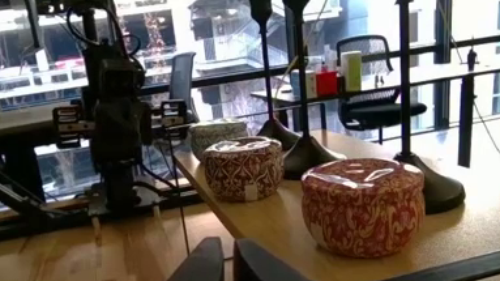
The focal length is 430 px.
The red patterned bowl seen at 363,207 is roughly 62 mm across.
The distance from the camera to the red patterned bowl seen at 363,207 comes out to 210 mm.
